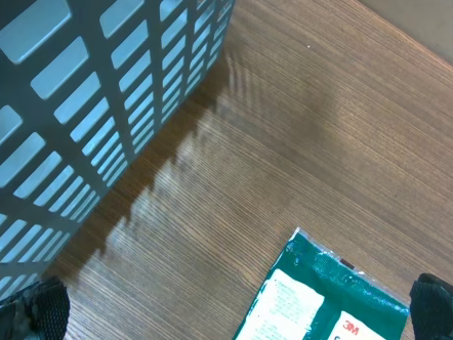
Which side border of the image, right or left, has more space between it and the grey basket at x=59, y=73? Right
If this photo were rotated 180 degrees, would the green glove packet at x=324, y=315 end up left of centre? Yes
Is a small rightward camera yaw a good way to centre the grey basket at x=59, y=73? No
